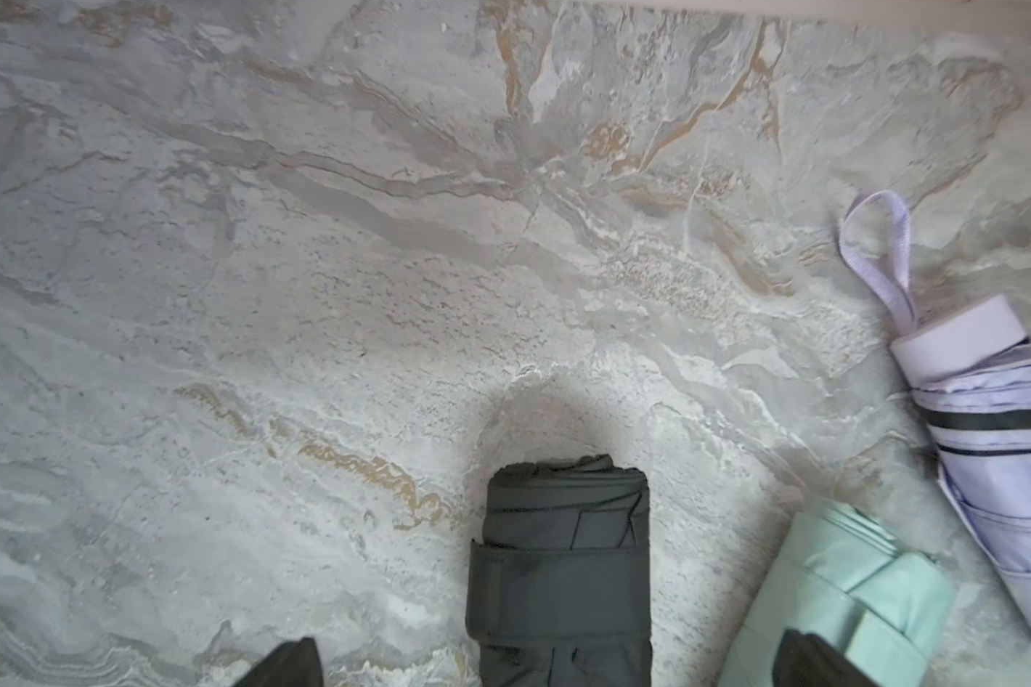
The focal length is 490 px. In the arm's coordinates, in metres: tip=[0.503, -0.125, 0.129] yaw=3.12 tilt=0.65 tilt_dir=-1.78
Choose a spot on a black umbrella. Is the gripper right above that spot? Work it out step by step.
Black umbrella: at (560, 610)
Going straight down, the gripper lands at: (516, 568)
Offset right in the picture ≈ 0.016 m
Offset up in the picture ≈ -0.015 m
Picture right, in the arm's axes = (cos(yaw), sin(yaw)) = (cos(3.12), sin(3.12)) = (-1.000, 0.022)
Picture up, in the arm's axes = (-sin(yaw), cos(yaw)) = (-0.022, -1.000)
Move = offset right × picture right + offset up × picture up = 0.016 × (-1.000, 0.022) + (-0.015) × (-0.022, -1.000) = (-0.016, 0.015) m
Goal = tip + move = (0.503, -0.125) + (-0.016, 0.015) = (0.487, -0.110) m
Length of the move = √((-0.016)² + 0.015²) = 0.022 m
Lined up (within 0.02 m)? 0.022 ≥ 0.02, so no
